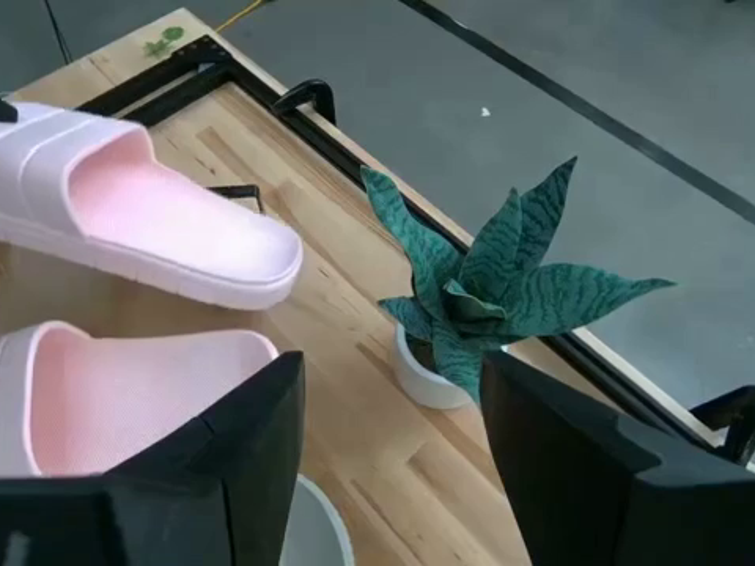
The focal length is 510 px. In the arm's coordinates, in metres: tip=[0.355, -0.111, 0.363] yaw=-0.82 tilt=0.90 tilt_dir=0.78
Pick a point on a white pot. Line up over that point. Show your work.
White pot: at (427, 385)
Where the gripper would land: (381, 531)
Error right in the image ≈ 0.041 m
Error up in the image ≈ 0.110 m
Image right, in the arm's axes = (cos(yaw), sin(yaw)) = (cos(-0.82), sin(-0.82)) = (0.682, -0.731)
Image up, in the arm's axes = (-sin(yaw), cos(yaw)) = (0.731, 0.682)
Move = error right × image right + error up × image up = 0.041 × (0.682, -0.731) + 0.110 × (0.731, 0.682) = (0.108, 0.045) m
Target = tip + move = (0.355, -0.111) + (0.108, 0.045) = (0.463, -0.066) m
Distance to move = √(0.108² + 0.045²) = 0.117 m
Lined up before the move (within 0.02 m)? 0.117 ≥ 0.02, so no
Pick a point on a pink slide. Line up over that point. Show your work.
Pink slide: at (52, 181)
Where the gripper would land: (381, 531)
Error right in the image ≈ -0.176 m
Error up in the image ≈ 0.148 m
Image right, in the arm's axes = (cos(yaw), sin(yaw)) = (cos(-0.82), sin(-0.82)) = (0.682, -0.731)
Image up, in the arm's axes = (-sin(yaw), cos(yaw)) = (0.731, 0.682)
Move = error right × image right + error up × image up = -0.176 × (0.682, -0.731) + 0.148 × (0.731, 0.682) = (-0.012, 0.230) m
Target = tip + move = (0.355, -0.111) + (-0.012, 0.230) = (0.343, 0.119) m
Distance to move = √((-0.012)² + 0.230²) = 0.230 m
Lined up before the move (within 0.02 m)? 0.230 ≥ 0.02, so no
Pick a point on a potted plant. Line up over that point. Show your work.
Potted plant: at (527, 304)
Where the gripper would land: (381, 531)
Error right in the image ≈ 0.102 m
Error up in the image ≈ 0.127 m
Image right, in the arm's axes = (cos(yaw), sin(yaw)) = (cos(-0.82), sin(-0.82)) = (0.682, -0.731)
Image up, in the arm's axes = (-sin(yaw), cos(yaw)) = (0.731, 0.682)
Move = error right × image right + error up × image up = 0.102 × (0.682, -0.731) + 0.127 × (0.731, 0.682) = (0.162, 0.012) m
Target = tip + move = (0.355, -0.111) + (0.162, 0.012) = (0.517, -0.099) m
Distance to move = √(0.162² + 0.012²) = 0.162 m
Lined up before the move (within 0.02 m)? 0.162 ≥ 0.02, so no
